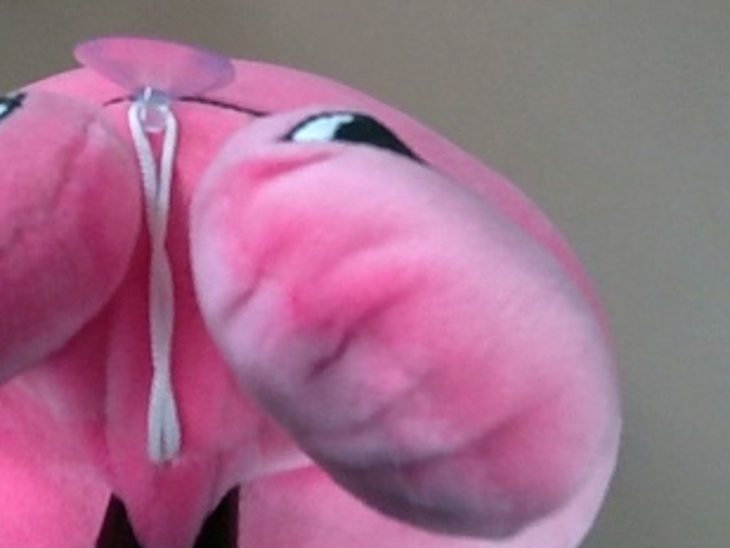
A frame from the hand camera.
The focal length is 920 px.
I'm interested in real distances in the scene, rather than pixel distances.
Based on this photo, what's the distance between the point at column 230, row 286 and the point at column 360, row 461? 1.2 inches
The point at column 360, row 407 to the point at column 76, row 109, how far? 2.8 inches
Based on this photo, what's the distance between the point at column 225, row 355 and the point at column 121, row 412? 0.8 inches
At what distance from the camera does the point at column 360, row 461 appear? 4.8 inches
